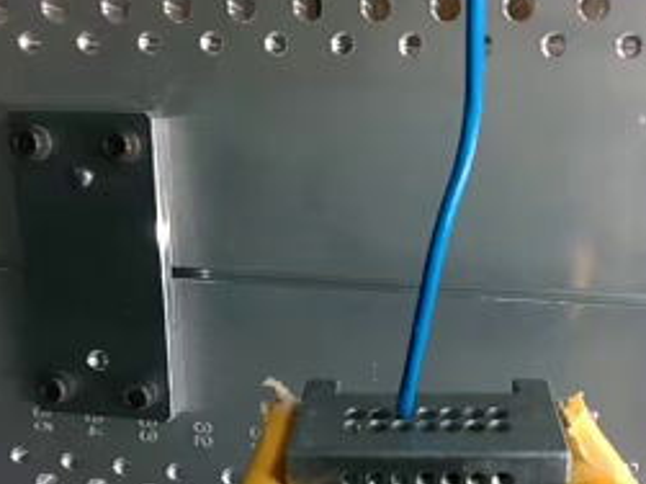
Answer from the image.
1. Find the depth of the dark bolted plate.
[A] 10 in
[B] 30 in
[C] 17 in
A
2. So how long's the dark bolted plate? Round it.
4 in
